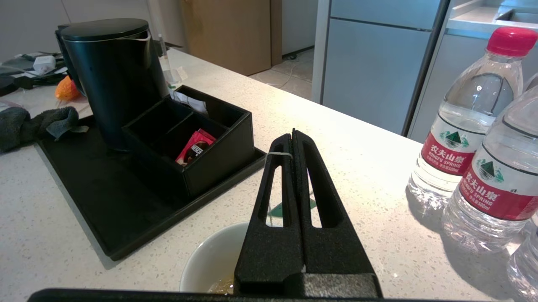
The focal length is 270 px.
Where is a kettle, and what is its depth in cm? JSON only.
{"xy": [113, 75], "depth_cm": 38.9}
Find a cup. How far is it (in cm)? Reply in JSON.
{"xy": [210, 260], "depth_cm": 20.1}
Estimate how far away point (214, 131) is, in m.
0.375
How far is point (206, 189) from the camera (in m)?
0.356
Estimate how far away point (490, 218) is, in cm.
25.4
